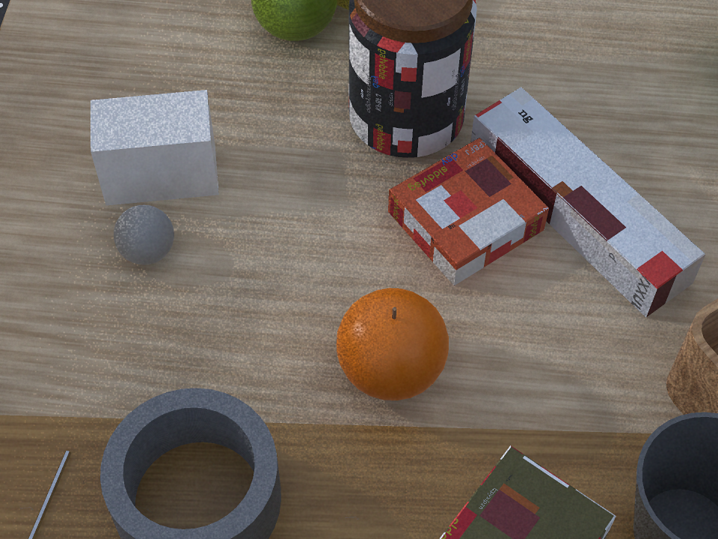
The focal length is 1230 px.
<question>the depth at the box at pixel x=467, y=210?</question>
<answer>83.9 cm.</answer>
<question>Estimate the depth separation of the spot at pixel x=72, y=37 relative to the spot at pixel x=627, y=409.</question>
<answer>17.4 cm.</answer>
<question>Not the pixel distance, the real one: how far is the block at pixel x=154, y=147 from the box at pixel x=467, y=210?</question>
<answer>21.6 cm.</answer>
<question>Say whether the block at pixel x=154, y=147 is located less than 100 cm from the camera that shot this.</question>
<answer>Yes.</answer>
